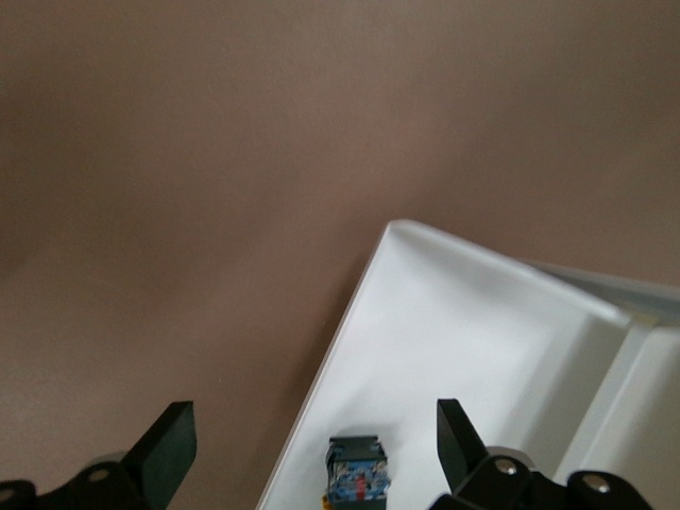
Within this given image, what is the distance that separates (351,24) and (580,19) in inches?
7.44

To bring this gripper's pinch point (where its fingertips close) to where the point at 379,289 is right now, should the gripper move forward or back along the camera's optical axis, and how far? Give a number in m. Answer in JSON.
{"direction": "forward", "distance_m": 0.083}

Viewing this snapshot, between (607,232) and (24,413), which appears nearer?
(24,413)

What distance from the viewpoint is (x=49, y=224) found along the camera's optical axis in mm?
298

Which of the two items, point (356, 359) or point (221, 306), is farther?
point (221, 306)

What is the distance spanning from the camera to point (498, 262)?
0.243 metres

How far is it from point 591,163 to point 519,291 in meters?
0.173

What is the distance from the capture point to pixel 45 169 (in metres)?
0.294

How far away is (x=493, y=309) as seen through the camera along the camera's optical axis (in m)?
0.257

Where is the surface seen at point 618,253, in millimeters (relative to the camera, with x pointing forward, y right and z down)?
(360, 244, -3)

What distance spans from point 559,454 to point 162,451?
22.4 cm

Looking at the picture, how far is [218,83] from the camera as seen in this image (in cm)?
30.2

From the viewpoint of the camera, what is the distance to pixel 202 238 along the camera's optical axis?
31.3 cm

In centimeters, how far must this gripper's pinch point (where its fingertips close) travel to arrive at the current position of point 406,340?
10.6

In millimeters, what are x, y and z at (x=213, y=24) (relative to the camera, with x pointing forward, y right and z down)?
(297, -94, -169)

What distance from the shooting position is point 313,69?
31.0 centimetres

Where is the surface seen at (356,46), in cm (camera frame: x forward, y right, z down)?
(31.2, 1.1, -16.1)

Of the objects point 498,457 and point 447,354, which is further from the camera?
point 447,354

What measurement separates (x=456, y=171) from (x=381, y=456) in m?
0.219

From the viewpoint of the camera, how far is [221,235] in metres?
0.315

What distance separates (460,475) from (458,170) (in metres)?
0.261

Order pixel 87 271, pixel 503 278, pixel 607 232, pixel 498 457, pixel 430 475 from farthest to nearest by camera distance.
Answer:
pixel 607 232 → pixel 87 271 → pixel 430 475 → pixel 503 278 → pixel 498 457

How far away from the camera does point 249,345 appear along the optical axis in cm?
32.6

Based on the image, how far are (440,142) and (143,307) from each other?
0.265m

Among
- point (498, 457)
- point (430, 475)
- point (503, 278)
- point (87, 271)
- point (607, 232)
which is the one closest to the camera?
point (498, 457)

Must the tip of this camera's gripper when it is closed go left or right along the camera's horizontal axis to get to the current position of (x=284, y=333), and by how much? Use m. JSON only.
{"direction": "left", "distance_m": 0.036}

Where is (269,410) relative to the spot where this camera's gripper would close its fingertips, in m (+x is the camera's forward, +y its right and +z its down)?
(0.170, -0.049, 0.066)
